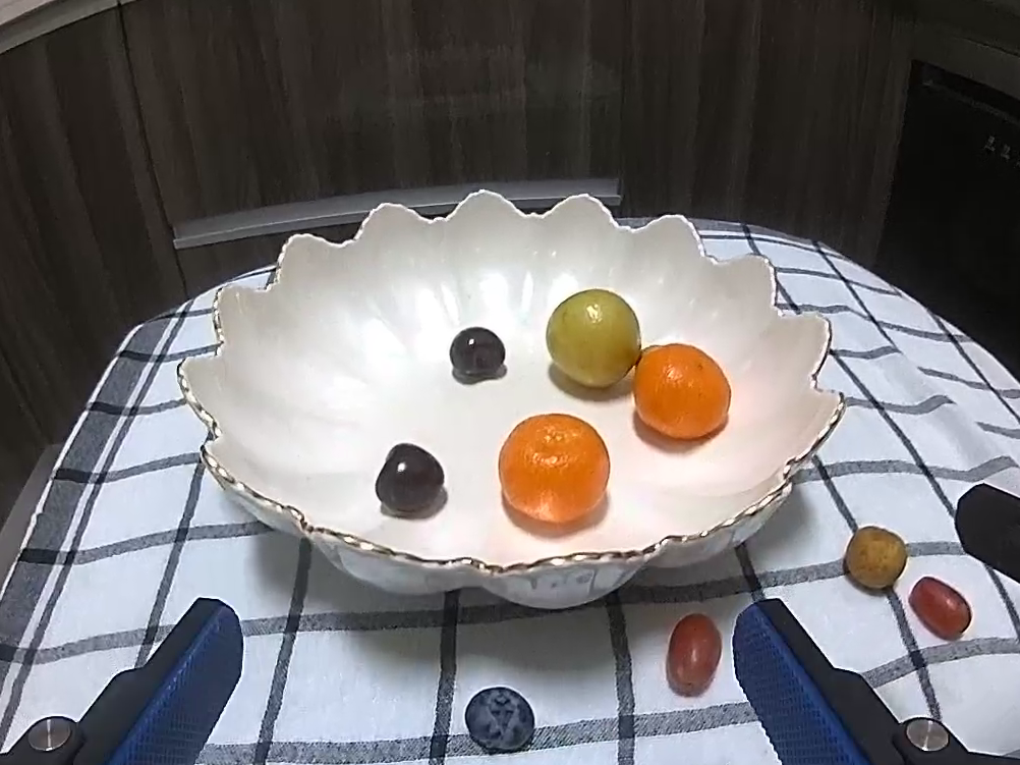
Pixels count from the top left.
Should the camera pan left to bring the red tomato at column 692, row 653 to the centre of the shot?
=> no
If the green-yellow fruit at column 593, row 338 were put where the red tomato at column 692, row 653 is and the red tomato at column 692, row 653 where the green-yellow fruit at column 593, row 338 is, would the red tomato at column 692, row 653 be moving away from the camera?
=> yes
If this photo were mirrored left to right, would the part of the bowl at column 313, row 306 end up on the left half?
=> no
Which direction, right or left from the camera's perspective, does the blueberry at column 500, row 719 travel if someone pushes it directly toward the red tomato at column 692, row 653?
=> right
Looking from the camera, where would a wedge on the green-yellow fruit at column 593, row 338 stop it from drifting sideways into the dark cherry at column 409, row 479, left or right?
=> left
